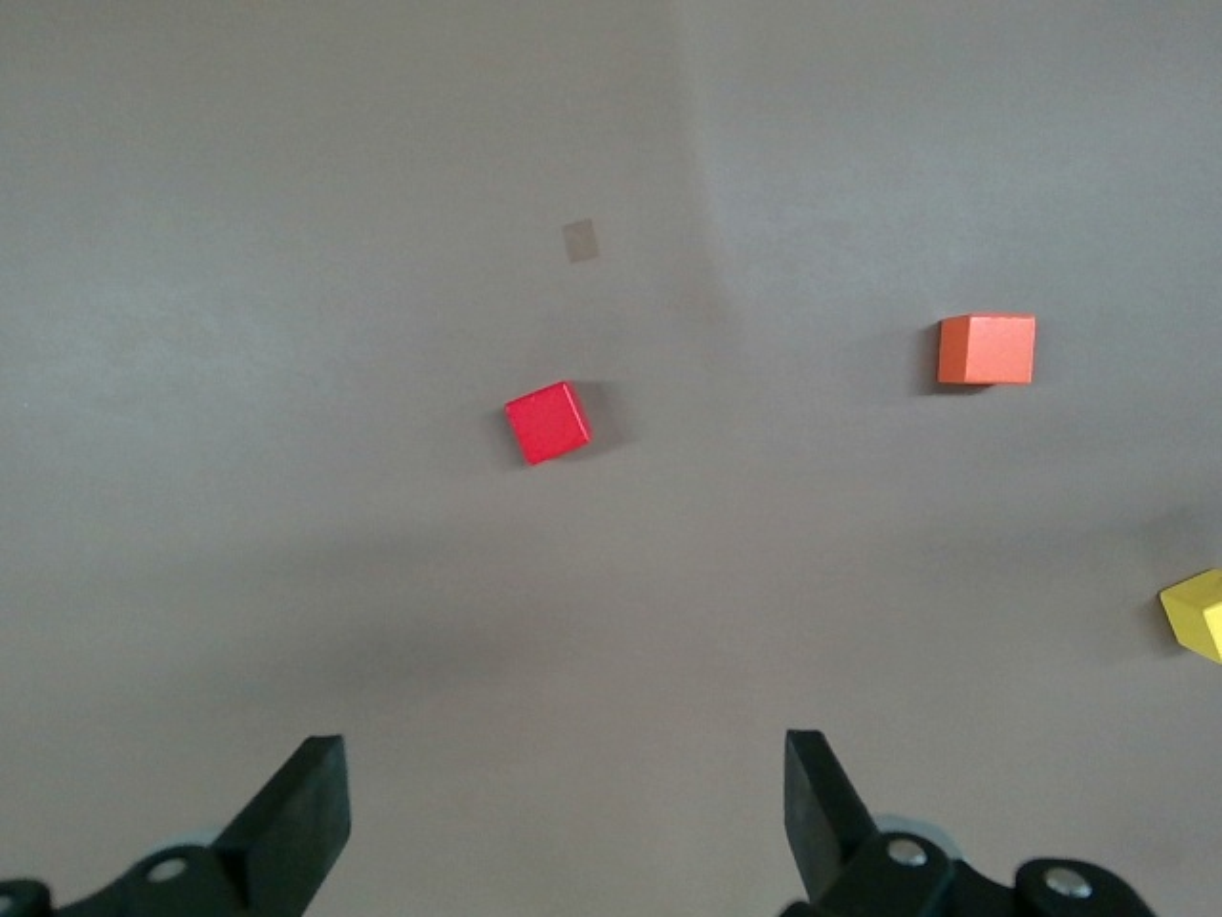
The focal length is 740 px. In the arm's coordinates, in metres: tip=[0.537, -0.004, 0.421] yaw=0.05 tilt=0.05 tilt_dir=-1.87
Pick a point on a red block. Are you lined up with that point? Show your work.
Red block: pixel (548, 421)
Spot straight below the gripper: (613, 472)
Offset right in the image ≈ -0.044 m
Offset up in the image ≈ 0.045 m
Image right, in the arm's axes = (cos(yaw), sin(yaw)) = (cos(0.05), sin(0.05)) = (0.999, 0.050)
Image up, in the arm's axes = (-sin(yaw), cos(yaw)) = (-0.050, 0.999)
Move = offset right · image right + offset up · image up = -0.044 · (0.999, 0.050) + 0.045 · (-0.050, 0.999) = (-0.046, 0.043) m
New position = tip + move = (0.537, -0.004) + (-0.046, 0.043) = (0.491, 0.039) m
Distance to move = √((-0.046)² + 0.043²) = 0.063 m
Lined up (within 0.02 m)? 0.063 ≥ 0.02, so no
